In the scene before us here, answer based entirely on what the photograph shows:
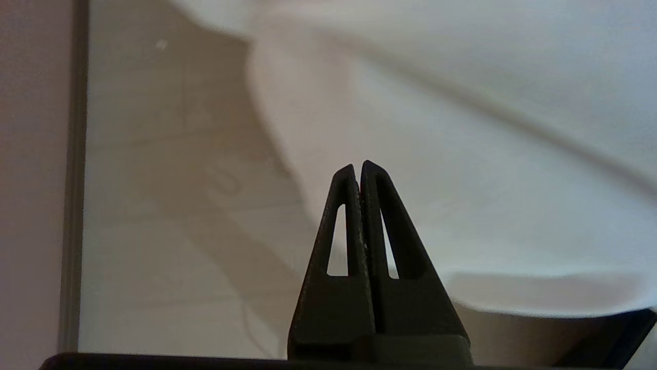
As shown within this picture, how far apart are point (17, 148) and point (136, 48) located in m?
0.338

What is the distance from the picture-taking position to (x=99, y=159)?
788mm

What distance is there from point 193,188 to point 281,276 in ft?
0.933

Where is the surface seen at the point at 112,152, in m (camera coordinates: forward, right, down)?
(0.788, -0.518, -0.087)

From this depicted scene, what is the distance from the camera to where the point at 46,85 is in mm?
780

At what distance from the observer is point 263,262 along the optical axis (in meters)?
0.727

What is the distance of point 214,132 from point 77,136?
1.130 feet

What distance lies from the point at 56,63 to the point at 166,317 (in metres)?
0.666

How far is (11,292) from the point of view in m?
0.633

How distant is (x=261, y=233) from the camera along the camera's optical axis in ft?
2.410

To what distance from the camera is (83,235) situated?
2.529 ft

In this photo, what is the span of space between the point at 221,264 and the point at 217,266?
10 mm

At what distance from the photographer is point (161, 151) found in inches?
30.53

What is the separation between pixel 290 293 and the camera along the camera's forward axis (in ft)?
2.356

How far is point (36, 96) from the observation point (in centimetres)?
75.1

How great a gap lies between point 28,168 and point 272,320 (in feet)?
2.006

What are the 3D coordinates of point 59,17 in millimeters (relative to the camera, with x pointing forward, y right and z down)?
(844, -689, -437)

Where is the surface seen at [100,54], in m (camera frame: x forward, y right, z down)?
(0.820, -0.569, -0.334)
